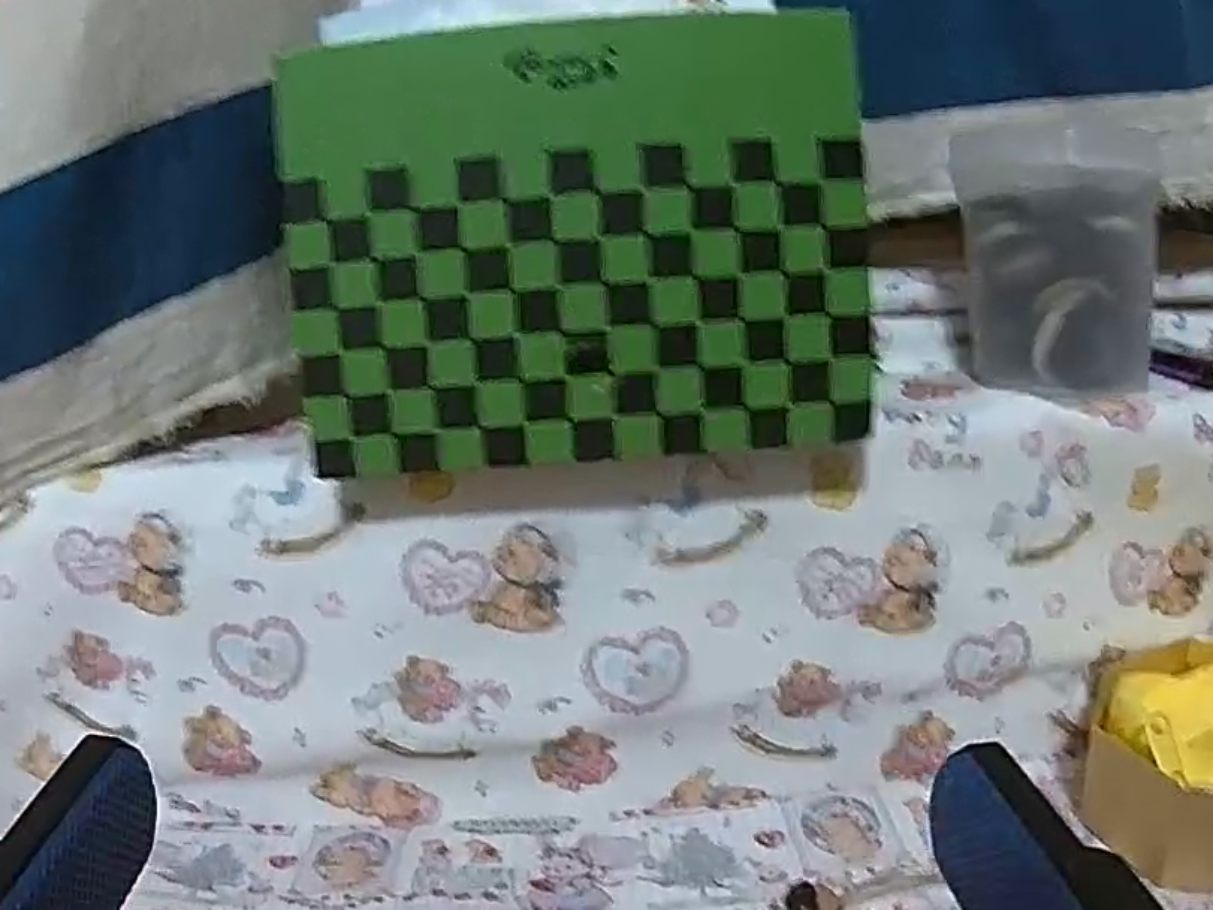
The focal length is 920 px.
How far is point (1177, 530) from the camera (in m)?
0.295
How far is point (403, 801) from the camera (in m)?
0.332
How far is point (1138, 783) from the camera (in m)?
0.241
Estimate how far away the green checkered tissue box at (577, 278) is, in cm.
27.1
